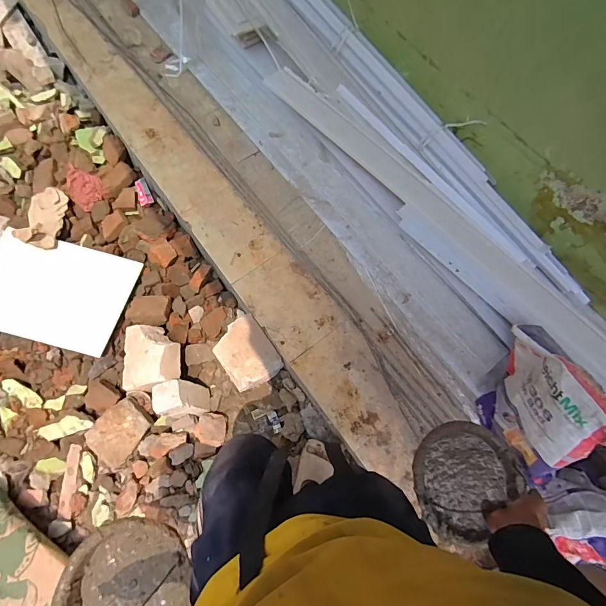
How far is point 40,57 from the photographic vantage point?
1904 millimetres

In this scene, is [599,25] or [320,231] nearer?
[599,25]

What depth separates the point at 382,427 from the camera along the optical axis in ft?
4.467

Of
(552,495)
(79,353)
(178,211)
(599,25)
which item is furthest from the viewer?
(178,211)

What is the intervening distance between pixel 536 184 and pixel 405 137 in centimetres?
47.6

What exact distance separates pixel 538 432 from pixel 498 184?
845 mm

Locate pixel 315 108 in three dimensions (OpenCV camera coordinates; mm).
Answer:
(48, -754, 1396)

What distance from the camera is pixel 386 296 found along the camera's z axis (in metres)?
1.478

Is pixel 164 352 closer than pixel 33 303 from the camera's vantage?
Yes

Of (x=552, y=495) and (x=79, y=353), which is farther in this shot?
(x=79, y=353)

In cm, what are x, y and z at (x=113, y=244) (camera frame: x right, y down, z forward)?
(-83.8, -25.9, 159.4)

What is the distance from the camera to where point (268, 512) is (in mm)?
542

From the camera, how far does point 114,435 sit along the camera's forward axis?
1.285m

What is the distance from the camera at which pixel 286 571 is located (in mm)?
319

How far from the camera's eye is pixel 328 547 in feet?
1.114

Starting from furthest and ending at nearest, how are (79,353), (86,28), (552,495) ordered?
(86,28)
(79,353)
(552,495)

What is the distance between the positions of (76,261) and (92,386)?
535 mm

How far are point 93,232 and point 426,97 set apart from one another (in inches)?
58.54

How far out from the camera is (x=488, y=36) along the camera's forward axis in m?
1.065

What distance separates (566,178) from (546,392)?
64.9 cm

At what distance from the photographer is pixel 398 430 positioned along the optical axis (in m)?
1.356

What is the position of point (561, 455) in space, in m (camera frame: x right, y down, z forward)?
(0.729, 0.429, 1.016)

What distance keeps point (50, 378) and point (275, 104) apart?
153.6 centimetres
